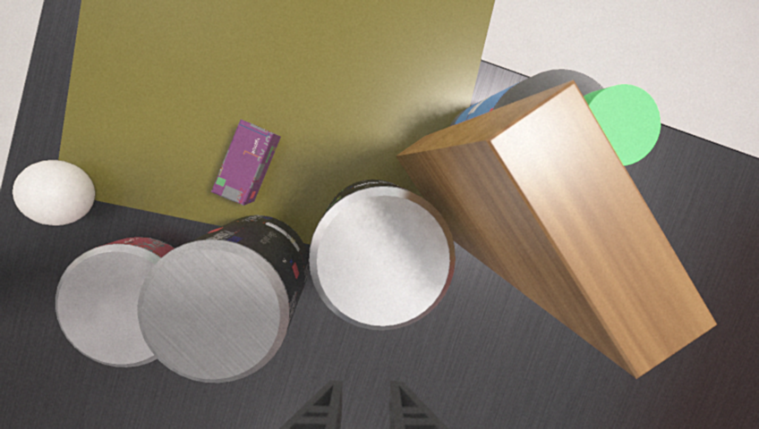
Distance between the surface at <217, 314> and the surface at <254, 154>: 4 inches
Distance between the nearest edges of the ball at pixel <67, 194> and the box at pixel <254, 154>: 3 inches
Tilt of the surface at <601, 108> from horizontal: 0 degrees
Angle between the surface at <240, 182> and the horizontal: 0 degrees
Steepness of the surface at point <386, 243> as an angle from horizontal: 0 degrees
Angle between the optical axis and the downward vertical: 8 degrees
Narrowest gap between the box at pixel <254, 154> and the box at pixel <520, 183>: 3 inches
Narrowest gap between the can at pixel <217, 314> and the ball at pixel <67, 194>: 3 inches
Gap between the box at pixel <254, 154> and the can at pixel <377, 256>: 2 inches
